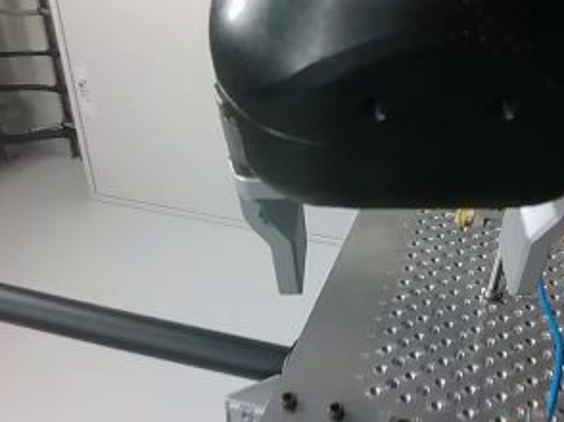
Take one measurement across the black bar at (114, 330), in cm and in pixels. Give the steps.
True size ≈ 2.6 cm
Edges: (111, 346), (118, 312)
Size in pixels = √((118 - 111)² + (346 - 312)²) = 35 px
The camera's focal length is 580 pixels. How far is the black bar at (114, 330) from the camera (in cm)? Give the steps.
Distance from the camera = focal length · true size / size in pixels = 580 · 2.6 / 35 = 43.1 cm
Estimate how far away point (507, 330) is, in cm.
43.9
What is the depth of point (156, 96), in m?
1.58
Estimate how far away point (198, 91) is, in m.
1.54
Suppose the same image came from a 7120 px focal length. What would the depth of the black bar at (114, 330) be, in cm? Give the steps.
Distance from the camera = focal length · true size / size in pixels = 7120 · 2.6 / 35 = 528.9 cm
